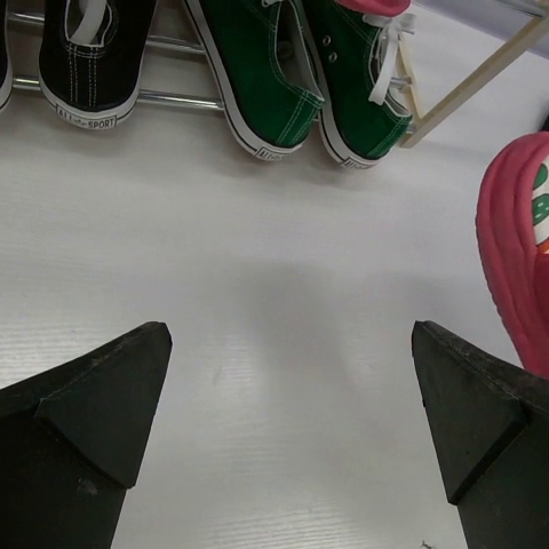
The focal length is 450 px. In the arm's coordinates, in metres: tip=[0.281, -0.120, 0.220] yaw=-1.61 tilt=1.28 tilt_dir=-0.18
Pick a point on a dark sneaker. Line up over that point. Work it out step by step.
Dark sneaker: pixel (94, 39)
Spot straight below the gripper: (179, 394)
Error right in the image ≈ -0.089 m
Error up in the image ≈ 0.208 m
Image right, in the arm's axes = (cos(yaw), sin(yaw)) = (cos(-1.61), sin(-1.61)) = (-0.039, -0.999)
Image up, in the arm's axes = (-sin(yaw), cos(yaw)) = (0.999, -0.039)
Move = error right × image right + error up × image up = -0.089 × (-0.039, -0.999) + 0.208 × (0.999, -0.039) = (0.211, 0.081) m
New position = tip + move = (0.281, -0.120) + (0.211, 0.081) = (0.492, -0.039) m
Distance to move = √(0.211² + 0.081²) = 0.226 m
Already lined up (within 0.02 m)? 0.226 ≥ 0.02, so no
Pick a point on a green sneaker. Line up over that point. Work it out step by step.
Green sneaker: pixel (272, 105)
Spot straight below the gripper: (179, 394)
Error right in the image ≈ 0.038 m
Error up in the image ≈ 0.211 m
Image right, in the arm's axes = (cos(yaw), sin(yaw)) = (cos(-1.61), sin(-1.61)) = (-0.039, -0.999)
Image up, in the arm's axes = (-sin(yaw), cos(yaw)) = (0.999, -0.039)
Move = error right × image right + error up × image up = 0.038 × (-0.039, -0.999) + 0.211 × (0.999, -0.039) = (0.209, -0.046) m
New position = tip + move = (0.281, -0.120) + (0.209, -0.046) = (0.490, -0.166) m
Distance to move = √(0.209² + (-0.046)²) = 0.214 m
Already lined up (within 0.02 m)? 0.214 ≥ 0.02, so no
